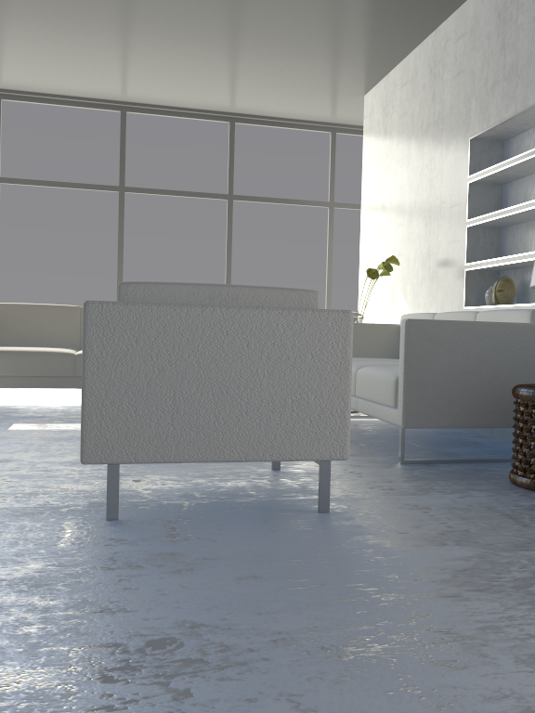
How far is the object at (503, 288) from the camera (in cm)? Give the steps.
Edges: (504, 276), (504, 304)
True size ≈ 15.7 cm
Size in pixels = 304 − 276 = 28 px
Focal length ≈ 820 px
Depth = focal length × true size / size in pixels = 820 × 15.7 / 28 = 459.8 cm
